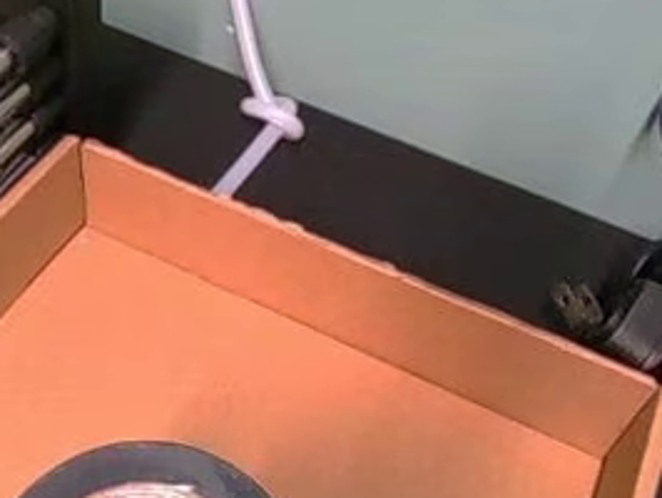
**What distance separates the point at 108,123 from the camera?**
0.382 m

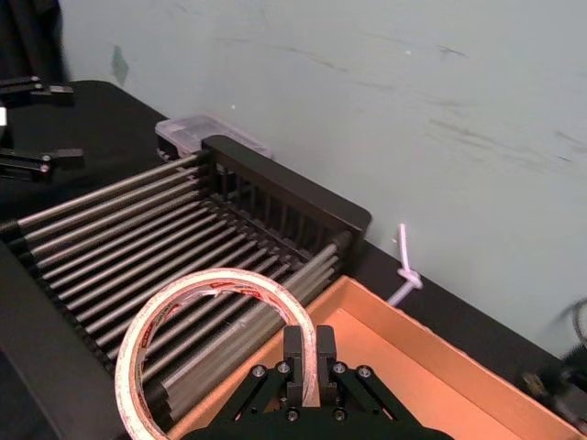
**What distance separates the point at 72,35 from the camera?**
0.803 m

